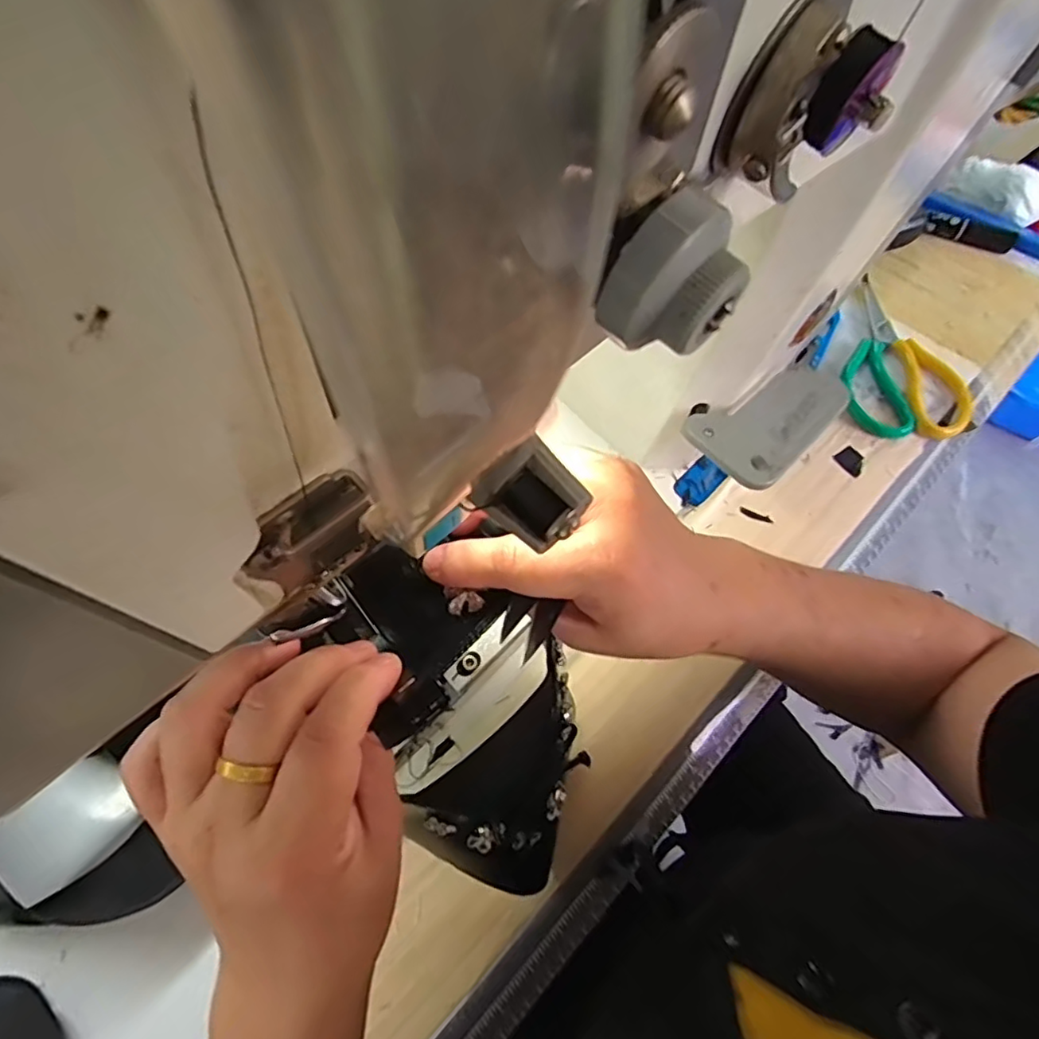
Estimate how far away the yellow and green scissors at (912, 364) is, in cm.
55.1
